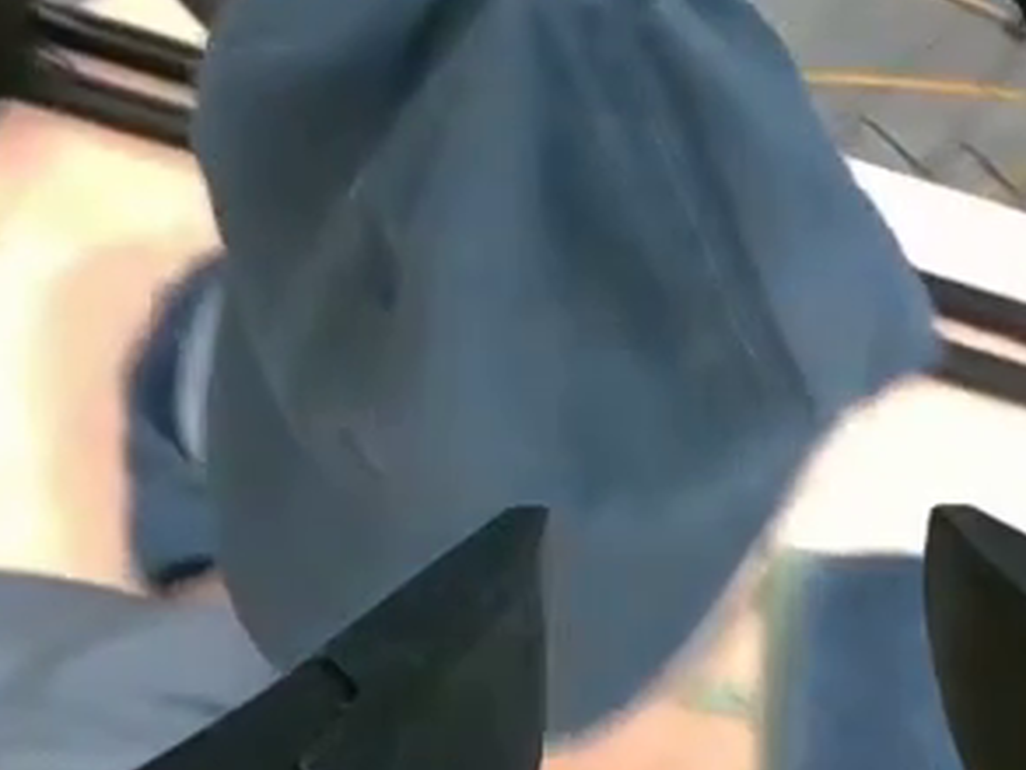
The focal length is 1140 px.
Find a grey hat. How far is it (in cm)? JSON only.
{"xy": [576, 299], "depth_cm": 19.0}
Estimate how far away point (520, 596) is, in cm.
8.7
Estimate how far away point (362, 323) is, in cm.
19.8
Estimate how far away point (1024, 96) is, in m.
2.50
